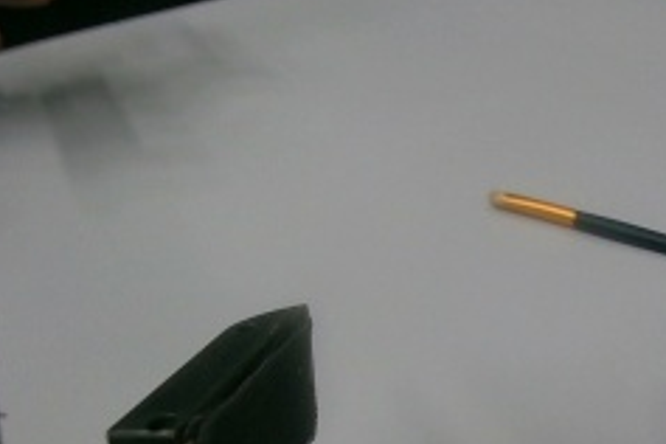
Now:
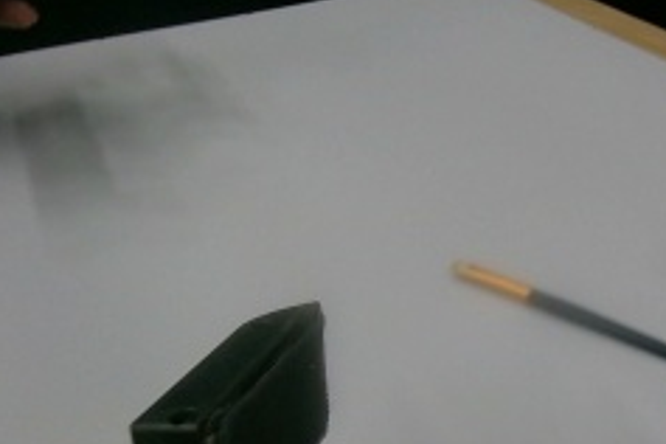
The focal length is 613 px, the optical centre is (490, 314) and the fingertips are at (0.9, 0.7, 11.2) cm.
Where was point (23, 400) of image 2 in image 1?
[52, 358]
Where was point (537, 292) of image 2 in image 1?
[584, 215]
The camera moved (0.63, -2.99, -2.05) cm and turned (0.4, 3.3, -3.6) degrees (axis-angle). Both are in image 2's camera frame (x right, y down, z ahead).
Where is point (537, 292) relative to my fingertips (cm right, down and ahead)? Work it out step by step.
In image 1: (584, 215)
Lens distortion: small
Without the rotation = (584, 215) rotated by (-0.4, -3.3, 3.6) degrees = (554, 225)
Disparity in y = 225 - 292 = -67 px
Pixels from centre = 225 - 314 = -89 px
Depth = (focal length * move down - pixels from centre * move ahead) / disparity = (613 * (-2.99) - (-89) * (-2.05)) / (-67) = (-1832.87 - 182.45) / (-67) = -2015.32 / (-67) = 30.1 cm
Right of the camera = (x - centre x) * depth / focal length = (537 - 490) * 30.1 / 613 = 2.3 cm
Down from the camera = (y - centre y) * depth / focal length = (292 - 314) * 30.1 / 613 = -1.1 cm
From the fingertips = (right, down, depth) - fingertips = (2.3, -1.1, 30.1) - (0.9, 0.7, 11.2) = (1.4, -1.8, 18.9) cm
Between the fingers? no
